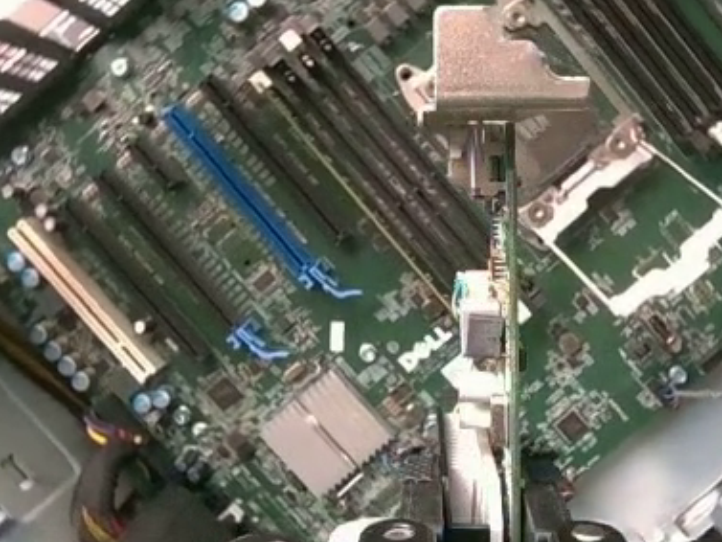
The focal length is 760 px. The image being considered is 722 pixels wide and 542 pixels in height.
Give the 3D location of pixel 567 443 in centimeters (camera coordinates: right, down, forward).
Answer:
(9.5, 7.9, 33.9)

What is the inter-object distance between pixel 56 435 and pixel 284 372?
9.7 centimetres

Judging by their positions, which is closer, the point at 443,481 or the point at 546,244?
the point at 443,481

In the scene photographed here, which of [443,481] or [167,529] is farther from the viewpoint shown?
[167,529]

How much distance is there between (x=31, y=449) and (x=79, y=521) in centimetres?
4.4

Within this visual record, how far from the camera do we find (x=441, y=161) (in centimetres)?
32.8

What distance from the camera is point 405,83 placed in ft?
1.070

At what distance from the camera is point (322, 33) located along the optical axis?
31.6 cm

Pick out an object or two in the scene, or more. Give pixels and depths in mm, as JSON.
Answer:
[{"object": "brand name DELL", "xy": [420, 349], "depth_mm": 339}, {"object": "green motherboard", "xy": [368, 297], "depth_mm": 338}]

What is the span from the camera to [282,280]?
340 mm

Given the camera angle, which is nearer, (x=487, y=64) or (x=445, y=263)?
(x=487, y=64)

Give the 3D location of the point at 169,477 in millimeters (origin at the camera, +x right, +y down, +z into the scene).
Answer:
(-81, 88, 332)

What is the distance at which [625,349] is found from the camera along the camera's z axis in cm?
33.3

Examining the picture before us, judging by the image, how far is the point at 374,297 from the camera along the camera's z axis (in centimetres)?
33.8

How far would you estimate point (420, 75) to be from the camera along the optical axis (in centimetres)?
32.4

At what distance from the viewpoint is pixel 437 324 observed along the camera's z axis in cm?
33.7

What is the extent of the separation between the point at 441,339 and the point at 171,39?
17.7 centimetres

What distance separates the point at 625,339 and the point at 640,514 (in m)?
0.091
